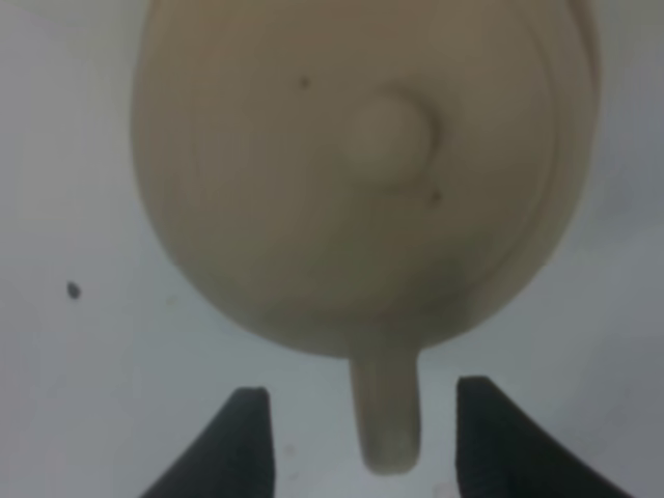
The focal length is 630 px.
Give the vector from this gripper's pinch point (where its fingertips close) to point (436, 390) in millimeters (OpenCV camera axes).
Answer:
(29, 13, 74)

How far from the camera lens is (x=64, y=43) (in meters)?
0.160

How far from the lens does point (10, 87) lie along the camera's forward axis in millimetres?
163

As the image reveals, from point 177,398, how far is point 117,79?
0.090 m

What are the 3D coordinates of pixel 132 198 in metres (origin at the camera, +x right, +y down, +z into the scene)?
(-0.054, -0.014, 0.168)

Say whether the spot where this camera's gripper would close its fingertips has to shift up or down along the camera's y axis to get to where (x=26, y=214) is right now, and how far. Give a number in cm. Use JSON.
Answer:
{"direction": "up", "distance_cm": 3.9}

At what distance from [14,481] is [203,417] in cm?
6.0

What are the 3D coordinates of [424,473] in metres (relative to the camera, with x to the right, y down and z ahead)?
(0.029, 0.071, 0.201)

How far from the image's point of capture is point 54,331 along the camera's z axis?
0.581 ft

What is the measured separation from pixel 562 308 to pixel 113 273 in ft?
0.434

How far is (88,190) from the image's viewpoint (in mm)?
167

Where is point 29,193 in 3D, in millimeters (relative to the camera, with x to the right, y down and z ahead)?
(-80, -15, 168)

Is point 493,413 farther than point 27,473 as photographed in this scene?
No

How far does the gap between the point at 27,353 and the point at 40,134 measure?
6.1 cm

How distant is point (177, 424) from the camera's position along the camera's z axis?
186 millimetres

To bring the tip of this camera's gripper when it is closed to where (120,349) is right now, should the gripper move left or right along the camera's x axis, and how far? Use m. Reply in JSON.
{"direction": "left", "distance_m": 0.063}

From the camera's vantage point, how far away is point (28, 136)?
16.5cm

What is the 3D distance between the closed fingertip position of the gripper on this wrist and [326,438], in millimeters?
78

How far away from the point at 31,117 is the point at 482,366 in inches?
5.70

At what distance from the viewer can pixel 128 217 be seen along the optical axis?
169mm

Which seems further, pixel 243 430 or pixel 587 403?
pixel 587 403

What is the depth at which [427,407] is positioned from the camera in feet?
0.644

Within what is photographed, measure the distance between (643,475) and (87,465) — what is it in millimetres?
177

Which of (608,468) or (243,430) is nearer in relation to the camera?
(243,430)

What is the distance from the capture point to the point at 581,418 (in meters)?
0.203
